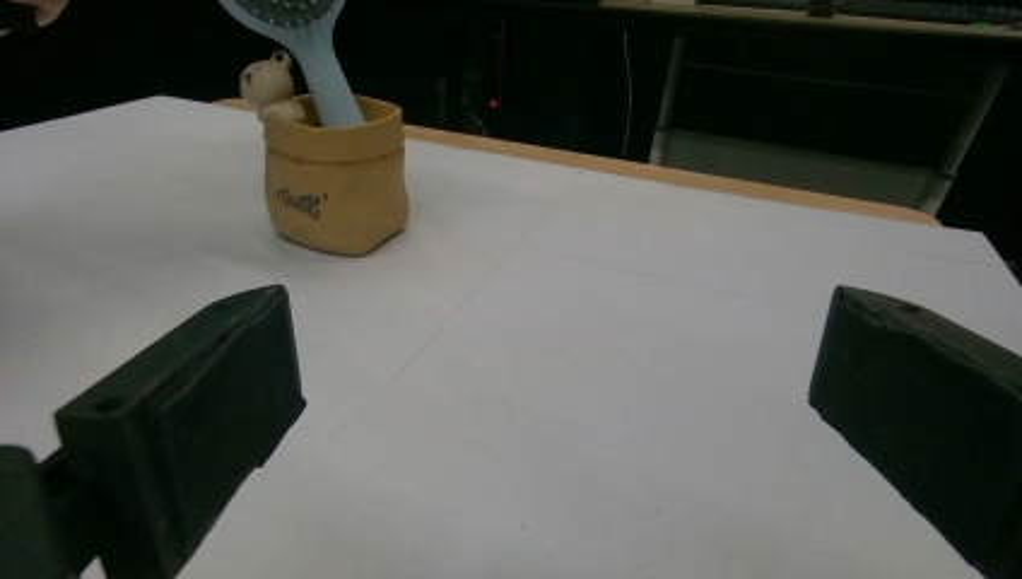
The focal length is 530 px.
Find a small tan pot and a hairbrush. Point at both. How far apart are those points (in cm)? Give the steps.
Small tan pot: at (336, 167), depth ≈ 27.9 cm
Hairbrush: at (302, 32), depth ≈ 27.2 cm
Offset across the image ≈ 7.1 cm
Depth offset = 27.9 - 27.2 = 0.7 cm
Straight-line distance = √(offset across the image² + depth offset²) = √(7.1² + 0.7²) = 7.1 cm
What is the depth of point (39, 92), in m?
1.052
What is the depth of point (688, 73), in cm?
155.2
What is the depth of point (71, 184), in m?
0.387
